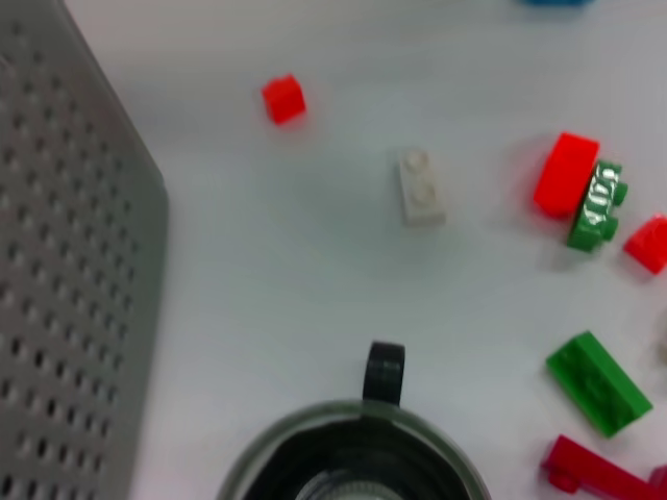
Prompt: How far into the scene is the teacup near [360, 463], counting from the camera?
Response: Somewhere near 19.0 cm.

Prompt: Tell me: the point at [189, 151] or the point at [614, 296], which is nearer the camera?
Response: the point at [614, 296]

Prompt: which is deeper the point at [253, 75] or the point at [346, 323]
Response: The point at [253, 75] is the more distant one.

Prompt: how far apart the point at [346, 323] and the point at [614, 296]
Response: Estimated: 9.6 cm.

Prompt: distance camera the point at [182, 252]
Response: It's roughly 25.8 cm from the lens.

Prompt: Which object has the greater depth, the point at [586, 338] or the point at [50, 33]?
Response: I'd go with the point at [586, 338].

